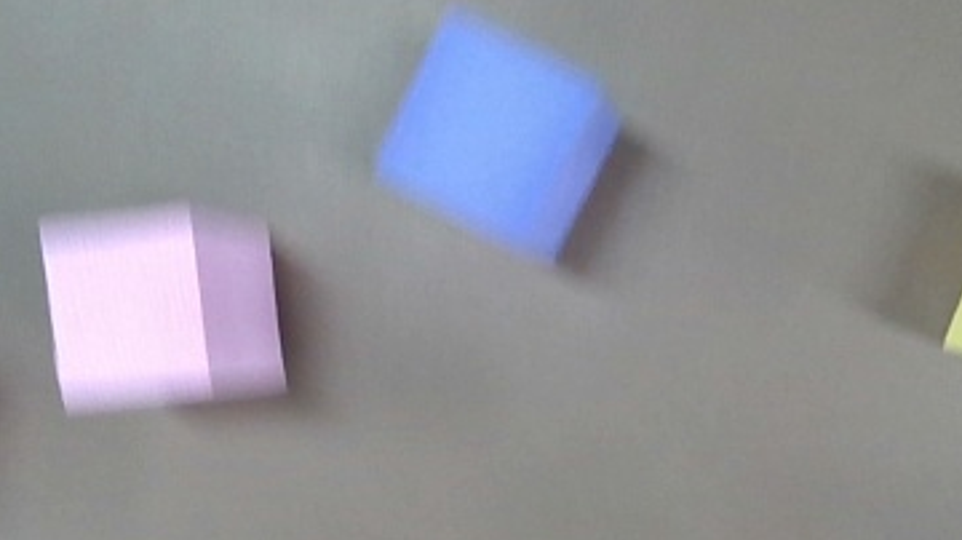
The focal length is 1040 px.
Looking through the camera, the light blue block located at (x=503, y=132) is about 35 cm away.
The light blue block located at (x=503, y=132) measures 7 cm across.
Relative to the camera, the pink block located at (x=164, y=319) sits at a depth of 37 cm.
Straight-line distance, the pink block located at (x=164, y=319) to the light blue block located at (x=503, y=132): 14 cm.
